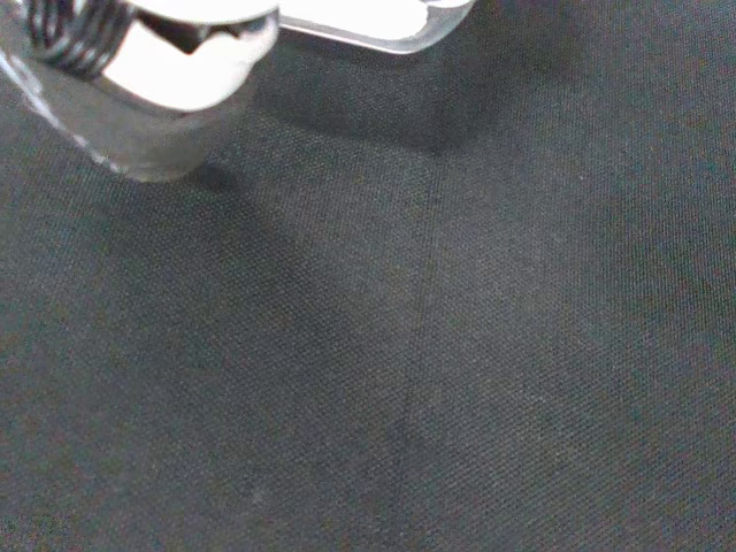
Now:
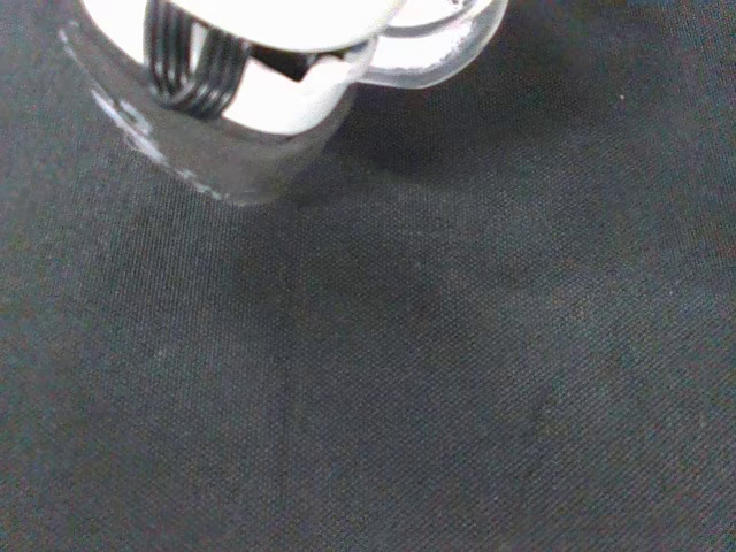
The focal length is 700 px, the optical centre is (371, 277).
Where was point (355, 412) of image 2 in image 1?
out of view
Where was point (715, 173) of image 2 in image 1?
out of view
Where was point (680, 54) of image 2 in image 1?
out of view
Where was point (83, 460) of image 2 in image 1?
out of view
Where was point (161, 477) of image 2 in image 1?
out of view
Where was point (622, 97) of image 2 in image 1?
out of view
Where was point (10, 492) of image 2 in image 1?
out of view
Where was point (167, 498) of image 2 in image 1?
out of view
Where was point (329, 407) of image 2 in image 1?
out of view
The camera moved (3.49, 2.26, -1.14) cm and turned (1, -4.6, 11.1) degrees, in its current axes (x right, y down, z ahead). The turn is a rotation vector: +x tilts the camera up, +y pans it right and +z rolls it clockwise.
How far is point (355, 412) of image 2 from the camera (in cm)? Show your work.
In image 1: out of view, so can't triangulate
Estimated depth ≈ 11.9 cm
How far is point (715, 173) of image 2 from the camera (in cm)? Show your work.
In image 1: out of view, so can't triangulate
Estimated depth ≈ 14.0 cm
